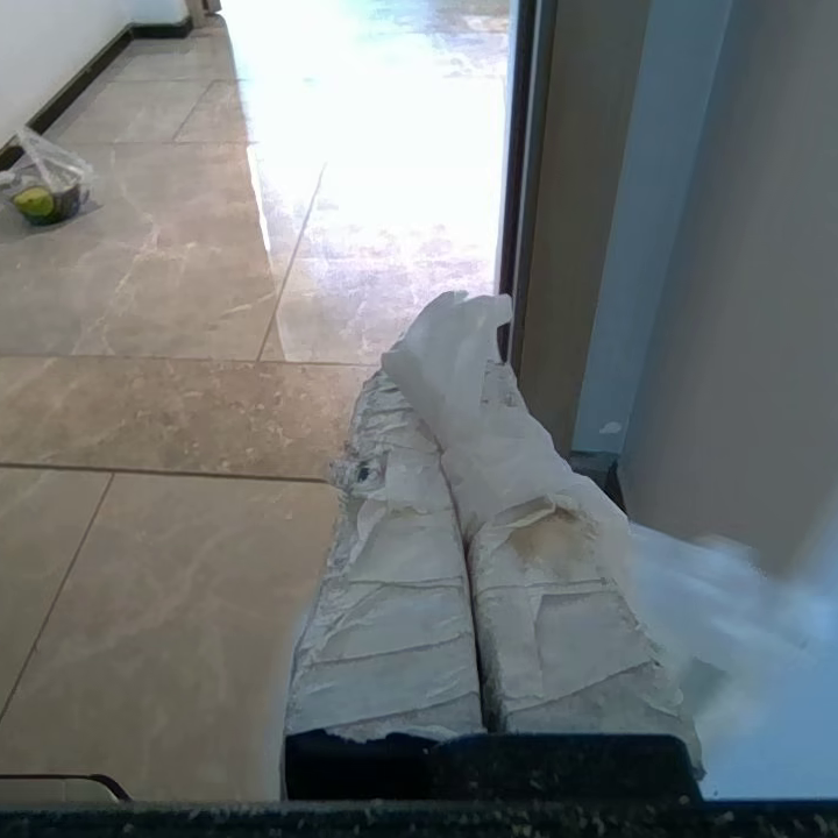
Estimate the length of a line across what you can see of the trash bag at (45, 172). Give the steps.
True span ≈ 17.4 cm
Edges: (17, 210), (64, 149)
Span in the image = √((64 - 17)² + (210 - 149)²) = 77 px
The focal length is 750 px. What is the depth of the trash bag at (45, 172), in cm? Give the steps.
Depth = focal length · true span / span in the image = 750 · 17.4 / 77 = 169.5 cm
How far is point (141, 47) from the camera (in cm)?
246.8
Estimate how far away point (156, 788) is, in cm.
79.6
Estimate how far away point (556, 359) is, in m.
0.873
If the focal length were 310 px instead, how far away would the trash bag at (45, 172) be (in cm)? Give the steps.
Depth = focal length · true span / span in the image = 310 · 17.4 / 77 = 70.1 cm
